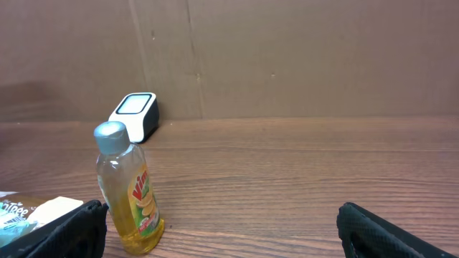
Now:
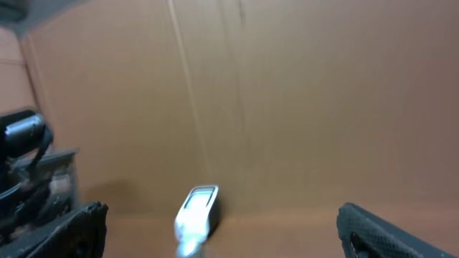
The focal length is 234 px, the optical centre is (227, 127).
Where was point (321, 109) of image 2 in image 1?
[274, 16]
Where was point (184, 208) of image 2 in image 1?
[116, 113]
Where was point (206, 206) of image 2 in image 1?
[141, 111]
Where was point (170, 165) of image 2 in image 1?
[99, 67]
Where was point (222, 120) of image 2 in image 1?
[163, 16]
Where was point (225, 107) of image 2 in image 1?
[167, 0]
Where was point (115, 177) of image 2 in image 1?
[28, 77]
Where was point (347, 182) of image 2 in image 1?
[285, 97]
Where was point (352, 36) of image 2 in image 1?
out of view
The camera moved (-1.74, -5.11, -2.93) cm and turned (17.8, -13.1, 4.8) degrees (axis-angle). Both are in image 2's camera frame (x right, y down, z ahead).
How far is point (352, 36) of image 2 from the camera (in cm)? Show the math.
In image 1: out of view, so can't triangulate
Depth by eye ~ 51.4 cm
